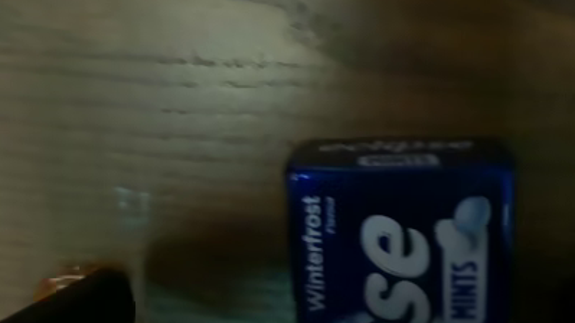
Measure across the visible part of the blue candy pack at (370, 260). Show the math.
Actual span: about 3.6 cm
Opposite edges: (291, 260), (507, 260)
Span in the image = 507 - 291 = 216 px
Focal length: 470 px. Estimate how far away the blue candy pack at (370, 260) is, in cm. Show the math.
Depth = focal length * actual span / span in the image = 470 * 3.6 / 216 = 7.8 cm
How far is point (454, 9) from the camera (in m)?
0.094
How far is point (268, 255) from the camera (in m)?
0.105
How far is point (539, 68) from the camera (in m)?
0.094
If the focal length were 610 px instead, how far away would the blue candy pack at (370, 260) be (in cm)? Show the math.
Depth = focal length * actual span / span in the image = 610 * 3.6 / 216 = 10.2 cm
